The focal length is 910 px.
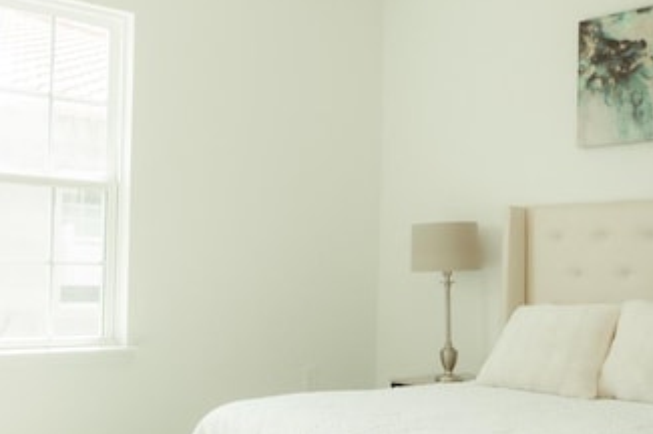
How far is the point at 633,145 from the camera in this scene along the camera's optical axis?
14.6 feet

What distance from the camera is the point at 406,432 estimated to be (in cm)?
277

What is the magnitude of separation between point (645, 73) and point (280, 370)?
2336 millimetres

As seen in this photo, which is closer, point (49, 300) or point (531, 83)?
point (49, 300)

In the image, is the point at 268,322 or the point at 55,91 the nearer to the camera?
the point at 55,91

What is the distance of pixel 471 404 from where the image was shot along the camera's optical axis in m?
3.38

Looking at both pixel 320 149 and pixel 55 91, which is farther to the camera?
pixel 320 149

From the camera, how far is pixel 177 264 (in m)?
4.47

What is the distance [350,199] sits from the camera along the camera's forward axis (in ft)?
17.6

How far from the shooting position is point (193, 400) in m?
4.54

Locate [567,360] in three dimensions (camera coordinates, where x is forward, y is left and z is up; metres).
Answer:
(3.80, -0.98, -0.59)

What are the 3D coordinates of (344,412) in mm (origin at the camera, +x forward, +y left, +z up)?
(3043, -60, -660)

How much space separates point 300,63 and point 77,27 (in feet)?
4.42

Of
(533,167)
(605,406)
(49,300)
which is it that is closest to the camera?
(605,406)

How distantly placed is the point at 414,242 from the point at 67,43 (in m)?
2.00

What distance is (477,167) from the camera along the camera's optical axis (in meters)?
5.05

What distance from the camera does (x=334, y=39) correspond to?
17.4ft

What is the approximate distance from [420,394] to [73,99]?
6.82 feet

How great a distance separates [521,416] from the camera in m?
3.12

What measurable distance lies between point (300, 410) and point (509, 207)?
6.68 feet

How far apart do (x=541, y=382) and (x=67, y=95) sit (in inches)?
96.8

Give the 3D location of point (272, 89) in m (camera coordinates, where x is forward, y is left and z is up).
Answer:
(4.98, 0.30, 0.69)

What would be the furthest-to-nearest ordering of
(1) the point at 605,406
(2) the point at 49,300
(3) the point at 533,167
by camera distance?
(3) the point at 533,167 → (2) the point at 49,300 → (1) the point at 605,406
